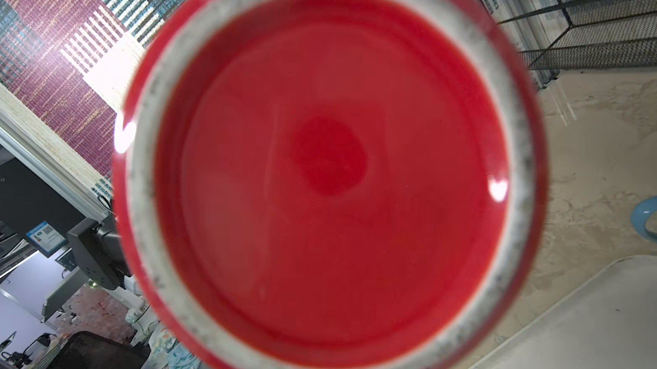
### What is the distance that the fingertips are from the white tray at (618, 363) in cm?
Roughly 34.4 cm.

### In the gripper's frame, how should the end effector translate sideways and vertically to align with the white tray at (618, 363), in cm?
Right: 27.8 cm, then down: 17.4 cm.

